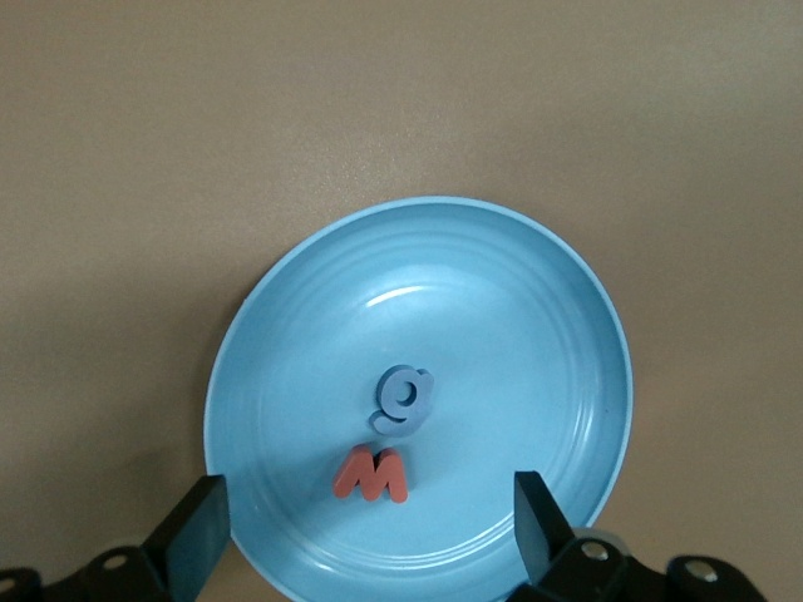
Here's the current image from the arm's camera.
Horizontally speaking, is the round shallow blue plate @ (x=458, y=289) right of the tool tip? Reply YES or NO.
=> YES
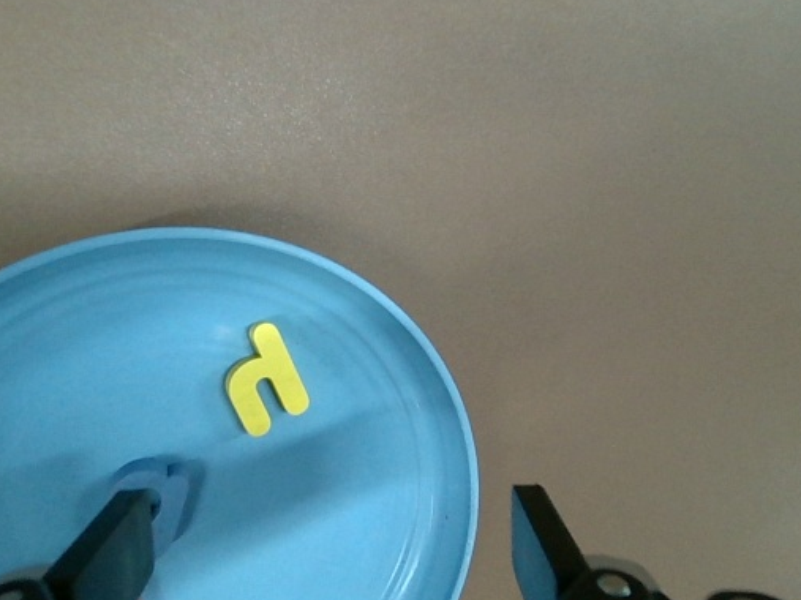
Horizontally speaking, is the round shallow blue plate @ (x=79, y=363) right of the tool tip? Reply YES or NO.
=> NO
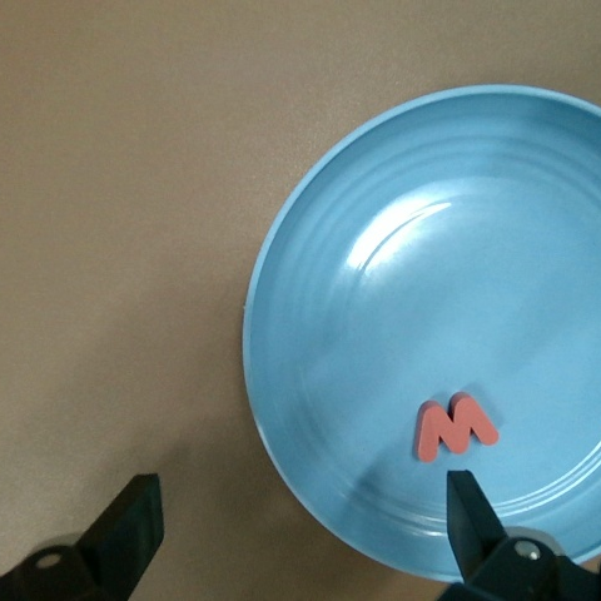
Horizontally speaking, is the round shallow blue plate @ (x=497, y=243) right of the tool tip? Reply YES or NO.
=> YES
